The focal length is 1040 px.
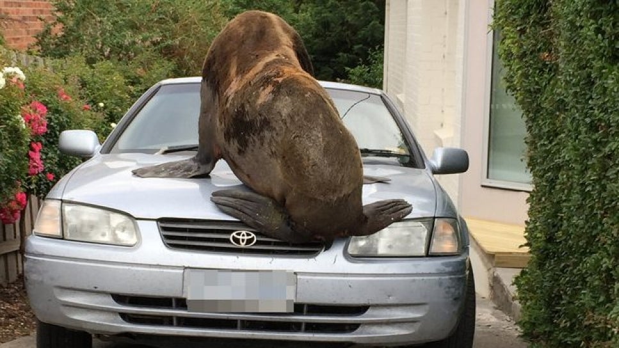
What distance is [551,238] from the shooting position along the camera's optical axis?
5652mm

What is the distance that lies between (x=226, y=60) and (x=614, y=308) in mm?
2469

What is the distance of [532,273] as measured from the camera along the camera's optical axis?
6000 millimetres

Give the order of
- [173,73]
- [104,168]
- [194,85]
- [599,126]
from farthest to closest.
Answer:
[173,73] → [194,85] → [104,168] → [599,126]

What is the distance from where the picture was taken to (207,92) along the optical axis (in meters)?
5.61

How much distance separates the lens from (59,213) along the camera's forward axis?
16.0ft

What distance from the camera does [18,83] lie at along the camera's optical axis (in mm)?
6641

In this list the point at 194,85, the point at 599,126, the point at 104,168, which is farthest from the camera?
the point at 194,85

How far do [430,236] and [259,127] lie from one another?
3.13ft

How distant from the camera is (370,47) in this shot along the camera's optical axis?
1060 inches

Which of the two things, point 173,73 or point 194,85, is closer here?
point 194,85

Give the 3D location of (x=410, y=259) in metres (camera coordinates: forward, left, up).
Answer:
(4.79, -0.46, -0.39)

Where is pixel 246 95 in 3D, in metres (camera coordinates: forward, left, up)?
(5.10, 0.31, 0.38)

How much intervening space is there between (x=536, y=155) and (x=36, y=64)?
5.28m

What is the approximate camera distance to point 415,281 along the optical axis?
4.70 meters

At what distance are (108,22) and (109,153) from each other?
8.01m

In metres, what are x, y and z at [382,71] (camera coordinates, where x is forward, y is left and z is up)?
(25.22, -1.76, 2.47)

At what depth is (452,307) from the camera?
478 centimetres

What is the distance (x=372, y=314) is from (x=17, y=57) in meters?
5.61

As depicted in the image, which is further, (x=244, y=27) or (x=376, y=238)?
(x=244, y=27)

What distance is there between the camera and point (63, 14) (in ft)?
46.2

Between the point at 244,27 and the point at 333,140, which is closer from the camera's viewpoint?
the point at 333,140

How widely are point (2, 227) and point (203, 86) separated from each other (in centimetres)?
256
